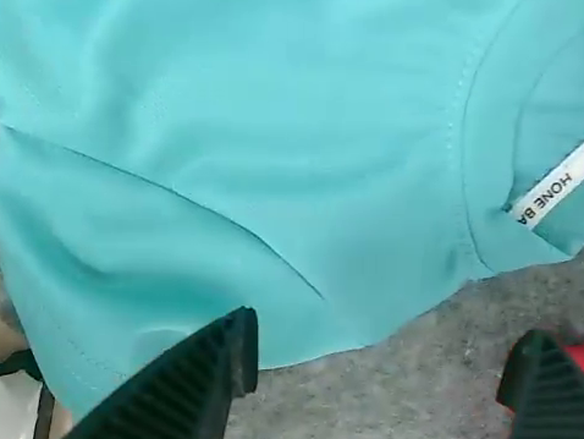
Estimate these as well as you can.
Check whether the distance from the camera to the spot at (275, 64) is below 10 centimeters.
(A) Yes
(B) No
B
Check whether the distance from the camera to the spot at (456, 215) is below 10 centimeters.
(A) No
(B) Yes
A
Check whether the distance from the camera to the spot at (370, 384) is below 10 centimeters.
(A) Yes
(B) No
B
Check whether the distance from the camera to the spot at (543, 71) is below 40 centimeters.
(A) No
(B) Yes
B
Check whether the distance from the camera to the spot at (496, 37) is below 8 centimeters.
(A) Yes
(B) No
B
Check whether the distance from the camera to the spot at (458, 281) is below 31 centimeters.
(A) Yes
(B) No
A
